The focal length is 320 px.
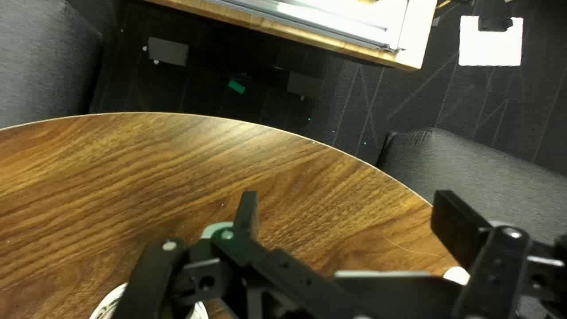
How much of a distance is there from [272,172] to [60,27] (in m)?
0.875

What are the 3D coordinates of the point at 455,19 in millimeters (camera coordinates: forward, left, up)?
(1224, -639, 536)

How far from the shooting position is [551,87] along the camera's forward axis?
1.292 m

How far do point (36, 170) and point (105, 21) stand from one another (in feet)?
3.464

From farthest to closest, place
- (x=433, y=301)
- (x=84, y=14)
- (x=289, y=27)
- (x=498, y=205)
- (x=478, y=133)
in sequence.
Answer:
(x=478, y=133) → (x=84, y=14) → (x=498, y=205) → (x=289, y=27) → (x=433, y=301)

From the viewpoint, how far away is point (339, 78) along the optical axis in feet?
3.885

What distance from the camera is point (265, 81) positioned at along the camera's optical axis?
1156 millimetres

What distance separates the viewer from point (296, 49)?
1155mm

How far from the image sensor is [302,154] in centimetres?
26.3

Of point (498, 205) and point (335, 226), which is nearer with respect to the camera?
point (335, 226)

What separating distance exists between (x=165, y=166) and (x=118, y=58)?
103.1 centimetres

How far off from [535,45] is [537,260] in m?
1.554

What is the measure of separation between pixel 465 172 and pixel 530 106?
2.096 feet

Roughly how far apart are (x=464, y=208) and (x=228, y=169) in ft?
0.555

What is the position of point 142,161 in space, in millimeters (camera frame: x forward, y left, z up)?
(245, 108, 0)

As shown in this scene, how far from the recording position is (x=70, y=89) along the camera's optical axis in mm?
902

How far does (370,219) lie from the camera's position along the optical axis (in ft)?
0.916

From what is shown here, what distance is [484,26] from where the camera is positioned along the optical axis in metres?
1.244

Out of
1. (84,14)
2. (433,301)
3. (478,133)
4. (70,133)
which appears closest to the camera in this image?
(433,301)

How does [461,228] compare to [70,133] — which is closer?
[461,228]

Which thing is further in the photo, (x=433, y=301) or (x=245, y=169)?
(x=245, y=169)

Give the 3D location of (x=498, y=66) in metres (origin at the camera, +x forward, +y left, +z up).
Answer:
(1.267, -0.827, 0.373)

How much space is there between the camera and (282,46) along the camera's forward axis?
1.149m
